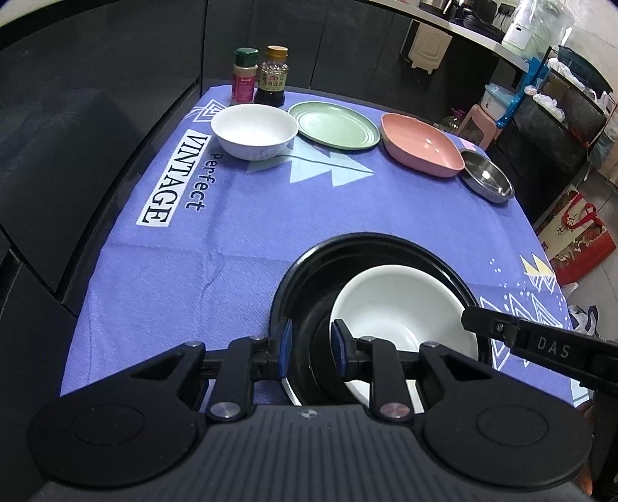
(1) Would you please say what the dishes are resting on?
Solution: A table with a printed cloth
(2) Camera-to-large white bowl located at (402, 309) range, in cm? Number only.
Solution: 20.1
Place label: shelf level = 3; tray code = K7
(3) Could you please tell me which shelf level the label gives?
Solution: The label gives shelf level 3.
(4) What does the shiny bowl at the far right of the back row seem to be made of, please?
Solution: Shiny metal
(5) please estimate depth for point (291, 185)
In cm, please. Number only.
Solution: 31.1
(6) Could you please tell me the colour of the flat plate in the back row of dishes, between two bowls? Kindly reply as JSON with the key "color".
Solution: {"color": "green"}
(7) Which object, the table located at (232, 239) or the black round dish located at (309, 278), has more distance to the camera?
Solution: table
